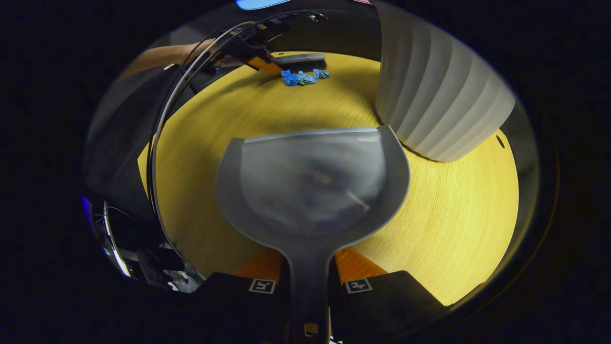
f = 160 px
The picture puts the spot at pixel <189, 247> at a depth of 5.9 inches.
The spot at pixel <323, 73> sits 10.0 inches from the camera.
Measured point to point, the spot at pixel <356, 148> and the spot at pixel <189, 247> are 11.1 inches apart.
Between the spot at pixel <317, 263> and the spot at pixel <361, 111>, the lens is nearest to the spot at pixel <317, 263>.
The distance of the spot at pixel <323, 73> from the spot at pixel <431, 199> is about 12.8 inches.
Measured from the camera, the spot at pixel <362, 93> is 9.2 inches away.
The camera's distance to the spot at pixel <356, 148> comes out to 6.8 inches.
From where the picture was taken, the spot at pixel <431, 199> is about 5.6 inches away.
